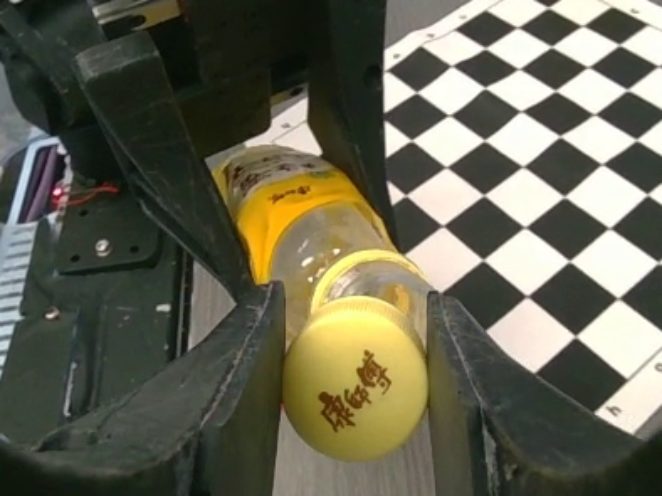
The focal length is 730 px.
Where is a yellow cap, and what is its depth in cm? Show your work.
Location: (353, 369)
Edges: (355, 296), (355, 459)
Apparent size = 459 - 296 = 163 px
Actual size ≈ 3.1 cm
Distance from the camera = focal length * actual size / apparent size = 730 * 3.1 / 163 = 13.9 cm
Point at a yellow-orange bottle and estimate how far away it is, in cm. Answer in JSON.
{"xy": [309, 222], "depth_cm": 21.4}
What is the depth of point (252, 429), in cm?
11.0
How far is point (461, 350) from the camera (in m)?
0.11
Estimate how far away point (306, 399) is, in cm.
13.6
